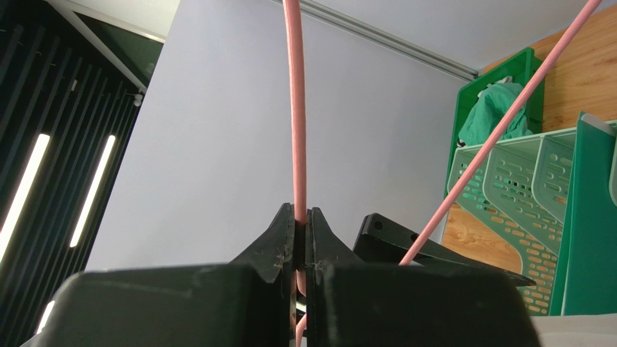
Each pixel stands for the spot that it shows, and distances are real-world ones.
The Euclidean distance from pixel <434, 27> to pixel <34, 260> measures 304 cm.
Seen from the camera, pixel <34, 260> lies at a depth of 235 cm.
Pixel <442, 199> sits 101 cm from the camera.
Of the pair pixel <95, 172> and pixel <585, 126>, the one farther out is pixel <95, 172>.
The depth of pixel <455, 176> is 54 cm.
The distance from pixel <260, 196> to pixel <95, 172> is 268 cm.
